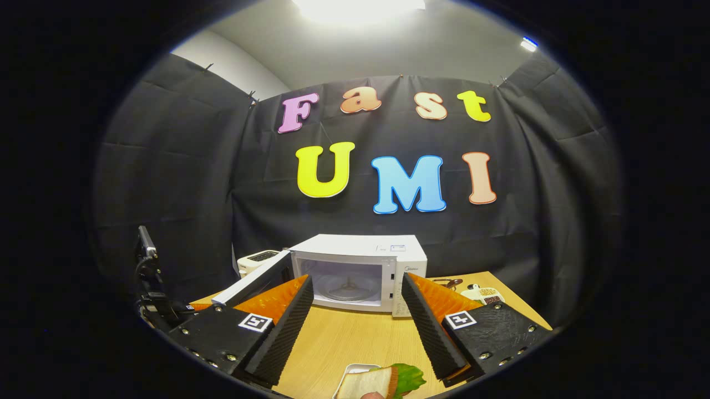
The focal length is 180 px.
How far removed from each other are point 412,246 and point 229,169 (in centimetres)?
115.4

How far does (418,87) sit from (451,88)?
222mm

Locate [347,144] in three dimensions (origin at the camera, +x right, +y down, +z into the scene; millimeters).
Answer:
(-46, -341, 853)

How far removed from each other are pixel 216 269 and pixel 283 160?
91.2 cm

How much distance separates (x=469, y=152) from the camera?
74.5 cm

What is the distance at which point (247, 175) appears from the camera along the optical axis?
3.103 feet

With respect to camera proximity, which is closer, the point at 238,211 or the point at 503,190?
the point at 503,190

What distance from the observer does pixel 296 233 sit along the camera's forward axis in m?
0.88

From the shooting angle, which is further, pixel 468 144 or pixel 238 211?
pixel 238 211

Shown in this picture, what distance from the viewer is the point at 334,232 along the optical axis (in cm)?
84.7

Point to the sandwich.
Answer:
(377, 382)

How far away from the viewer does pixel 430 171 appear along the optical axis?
2.578 ft

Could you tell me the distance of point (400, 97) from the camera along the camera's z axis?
825mm

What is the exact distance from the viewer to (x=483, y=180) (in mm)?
722

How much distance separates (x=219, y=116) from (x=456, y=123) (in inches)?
57.46

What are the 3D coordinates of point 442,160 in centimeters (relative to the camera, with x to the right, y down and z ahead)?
(42.2, -24.1, 77.5)

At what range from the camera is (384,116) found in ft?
2.73
